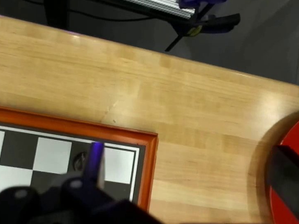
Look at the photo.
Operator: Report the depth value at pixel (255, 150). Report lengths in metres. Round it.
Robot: 0.45 m.
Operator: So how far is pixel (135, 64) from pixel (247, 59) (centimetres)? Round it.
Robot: 144 cm.
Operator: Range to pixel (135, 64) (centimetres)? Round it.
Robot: 42 cm.
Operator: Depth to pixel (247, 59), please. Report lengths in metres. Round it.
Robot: 1.73 m.
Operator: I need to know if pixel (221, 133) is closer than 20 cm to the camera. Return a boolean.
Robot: False
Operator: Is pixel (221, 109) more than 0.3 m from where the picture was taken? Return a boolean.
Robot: True
